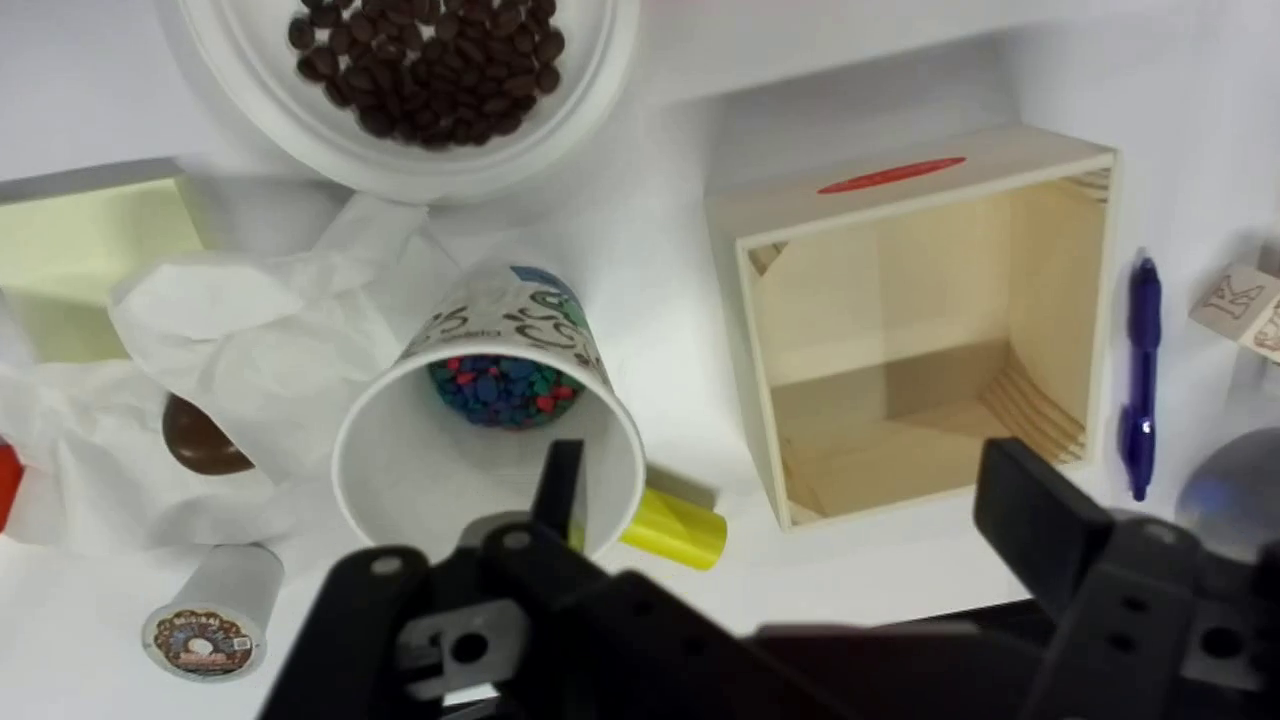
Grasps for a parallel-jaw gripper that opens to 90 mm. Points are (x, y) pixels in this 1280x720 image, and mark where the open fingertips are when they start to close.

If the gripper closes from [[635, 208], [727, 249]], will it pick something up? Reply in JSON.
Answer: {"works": false, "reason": "finger_hits_object"}

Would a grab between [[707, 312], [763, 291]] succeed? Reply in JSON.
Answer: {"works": true}

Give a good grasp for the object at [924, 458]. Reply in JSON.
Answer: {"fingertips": [[715, 372], [779, 357]]}

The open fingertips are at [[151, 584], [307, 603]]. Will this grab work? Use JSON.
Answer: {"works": true}

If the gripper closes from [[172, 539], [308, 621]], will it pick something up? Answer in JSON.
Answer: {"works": true}

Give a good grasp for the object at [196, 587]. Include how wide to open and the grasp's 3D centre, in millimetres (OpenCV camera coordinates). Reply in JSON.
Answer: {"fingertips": [[148, 568], [305, 619]], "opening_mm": 71, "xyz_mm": [-193, 106, 341]}

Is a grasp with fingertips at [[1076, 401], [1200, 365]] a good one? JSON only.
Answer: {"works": true}

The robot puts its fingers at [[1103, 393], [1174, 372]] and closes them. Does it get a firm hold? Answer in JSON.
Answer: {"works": true}

